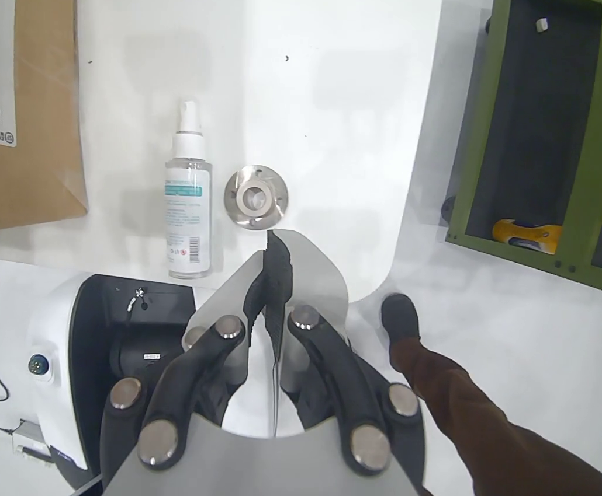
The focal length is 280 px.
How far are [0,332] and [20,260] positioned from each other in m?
1.065

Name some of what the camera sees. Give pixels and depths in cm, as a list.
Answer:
- table (367, 150): 24.6 cm

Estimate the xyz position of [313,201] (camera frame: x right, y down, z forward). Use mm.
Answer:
(8, -40, 251)

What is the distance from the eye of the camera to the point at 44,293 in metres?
0.848

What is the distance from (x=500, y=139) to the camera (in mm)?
771

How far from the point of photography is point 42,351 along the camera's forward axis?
1.701ft

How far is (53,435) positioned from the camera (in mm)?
578

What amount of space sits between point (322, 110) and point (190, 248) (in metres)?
0.159

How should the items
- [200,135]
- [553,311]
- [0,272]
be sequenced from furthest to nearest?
[553,311] > [0,272] > [200,135]

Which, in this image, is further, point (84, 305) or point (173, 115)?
point (84, 305)

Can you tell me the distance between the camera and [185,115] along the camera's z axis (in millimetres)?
214

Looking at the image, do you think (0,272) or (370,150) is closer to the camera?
(370,150)

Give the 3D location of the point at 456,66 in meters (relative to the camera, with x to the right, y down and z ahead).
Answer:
(0.466, -0.547, 0.871)

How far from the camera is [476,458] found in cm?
48.9

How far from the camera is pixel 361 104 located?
239 millimetres

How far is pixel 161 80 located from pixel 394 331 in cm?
90.1

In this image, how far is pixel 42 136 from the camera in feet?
0.602

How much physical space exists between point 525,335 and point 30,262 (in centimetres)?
135.4
